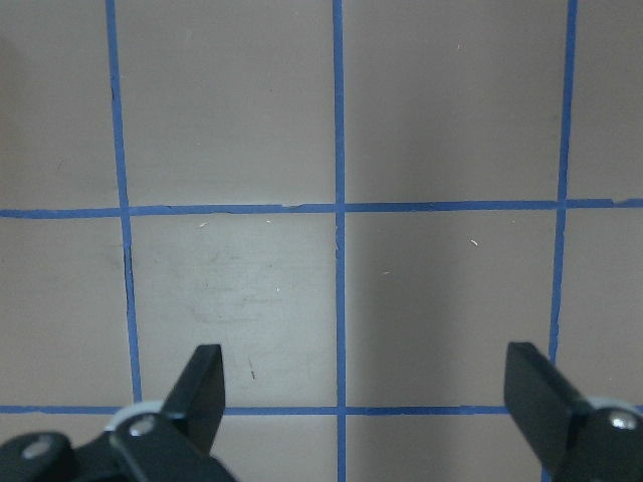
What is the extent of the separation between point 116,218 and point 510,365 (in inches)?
19.25

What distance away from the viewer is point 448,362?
0.54 m

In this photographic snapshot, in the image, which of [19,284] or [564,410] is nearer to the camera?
[564,410]

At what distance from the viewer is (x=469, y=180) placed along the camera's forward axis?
1.668 ft

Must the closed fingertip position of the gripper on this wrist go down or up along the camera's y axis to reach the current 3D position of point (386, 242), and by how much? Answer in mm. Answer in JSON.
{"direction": "up", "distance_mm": 35}

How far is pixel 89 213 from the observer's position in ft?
1.73

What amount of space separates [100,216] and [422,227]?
1.177ft

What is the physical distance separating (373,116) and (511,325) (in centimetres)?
28.0

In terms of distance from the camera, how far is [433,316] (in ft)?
1.74

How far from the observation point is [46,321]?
0.55m

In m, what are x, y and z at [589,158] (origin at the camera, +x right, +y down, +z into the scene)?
(0.278, -0.087, 0.502)

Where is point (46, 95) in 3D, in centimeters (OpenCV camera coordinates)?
(-30.8, -15.6, 50.9)

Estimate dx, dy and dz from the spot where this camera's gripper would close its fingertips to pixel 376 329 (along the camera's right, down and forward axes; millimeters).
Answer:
(41, 64, 376)

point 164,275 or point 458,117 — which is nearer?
point 458,117

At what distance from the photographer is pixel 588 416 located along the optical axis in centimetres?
10.5

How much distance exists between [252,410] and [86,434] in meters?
0.20

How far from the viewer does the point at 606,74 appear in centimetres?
48.9

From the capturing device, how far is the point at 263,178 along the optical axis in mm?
515

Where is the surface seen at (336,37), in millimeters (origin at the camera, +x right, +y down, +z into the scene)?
(7, -212, 492)

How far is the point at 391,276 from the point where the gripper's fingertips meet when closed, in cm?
37.1

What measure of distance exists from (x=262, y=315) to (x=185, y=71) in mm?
280

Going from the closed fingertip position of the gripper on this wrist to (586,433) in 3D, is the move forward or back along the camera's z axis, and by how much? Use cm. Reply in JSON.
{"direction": "back", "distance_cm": 6.2}

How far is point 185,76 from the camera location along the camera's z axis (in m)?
0.50

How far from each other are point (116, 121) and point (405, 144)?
31.5cm

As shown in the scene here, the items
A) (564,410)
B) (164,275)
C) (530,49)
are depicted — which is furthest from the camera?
(164,275)

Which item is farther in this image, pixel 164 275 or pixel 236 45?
pixel 164 275

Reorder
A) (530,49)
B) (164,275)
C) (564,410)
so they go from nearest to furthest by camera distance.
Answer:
(564,410), (530,49), (164,275)
